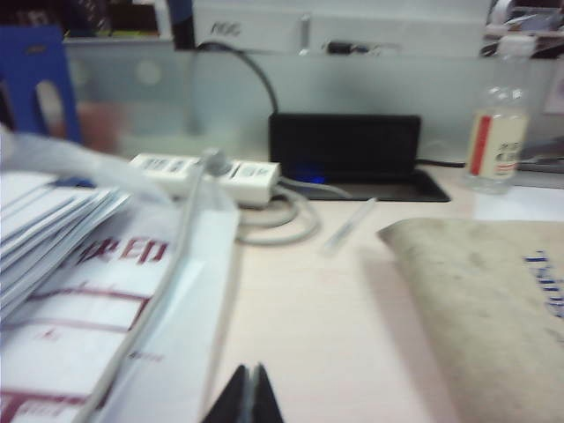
Locate the table with one point.
=> x=325, y=335
Point to a power strip.
=> x=252, y=182
